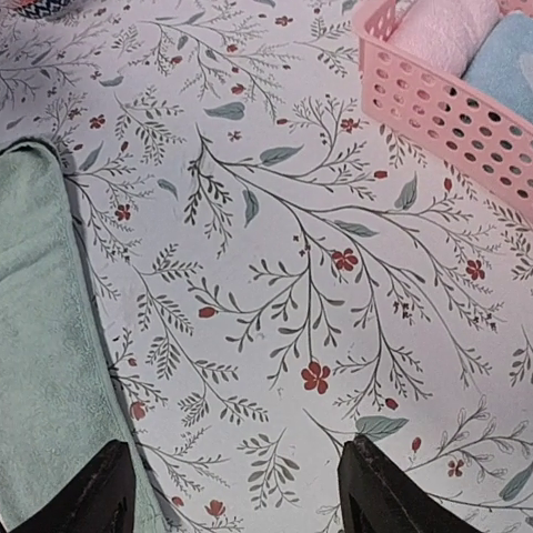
Q: How far ahead along the tool axis is the towel located at column 46, row 400 from the TCP?
A: 11.6 cm.
Q: The towel located at column 46, row 400: left or right of the hand?
A: Left.
